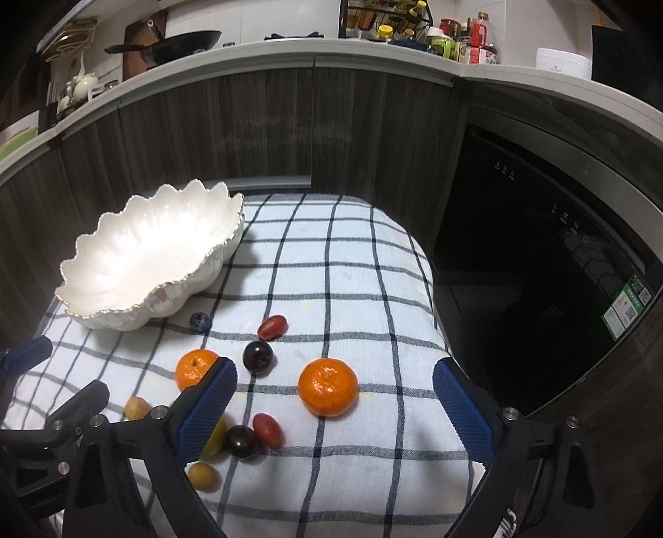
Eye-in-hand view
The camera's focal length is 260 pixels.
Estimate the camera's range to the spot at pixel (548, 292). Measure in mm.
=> 317
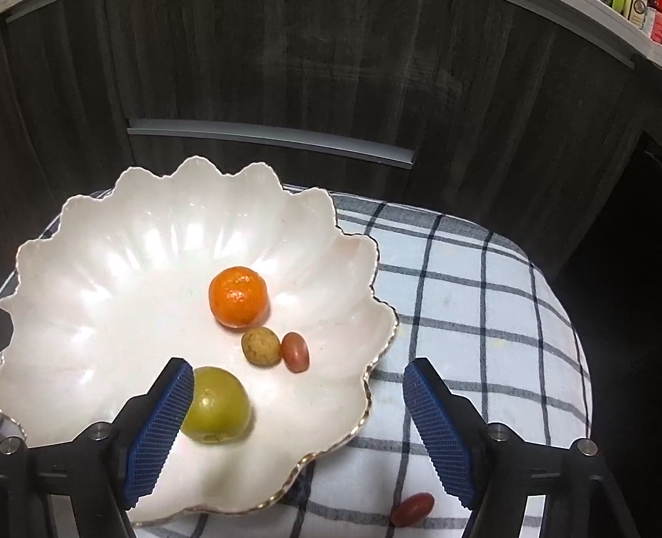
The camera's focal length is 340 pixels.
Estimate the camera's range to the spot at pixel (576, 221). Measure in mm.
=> 581
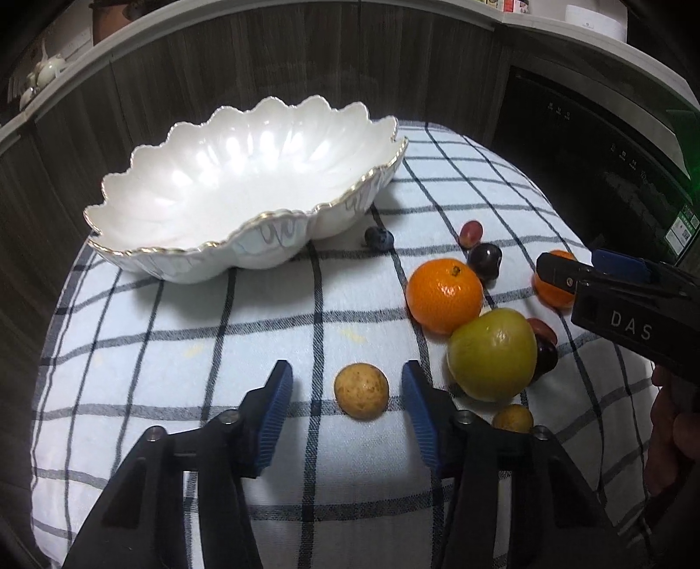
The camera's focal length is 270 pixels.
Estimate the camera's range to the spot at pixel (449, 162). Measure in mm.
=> 287
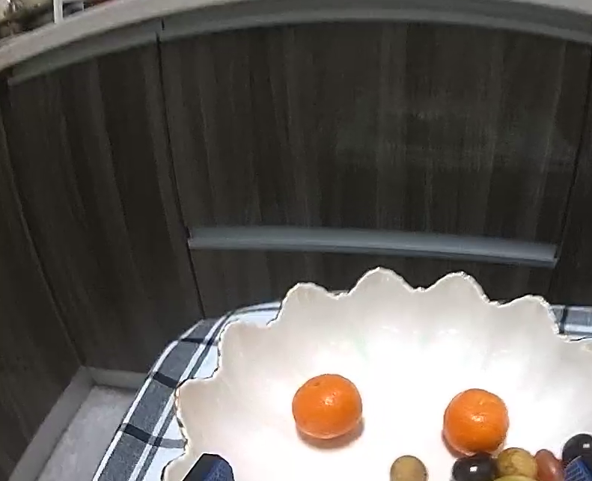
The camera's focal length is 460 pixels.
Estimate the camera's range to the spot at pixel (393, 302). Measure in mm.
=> 339
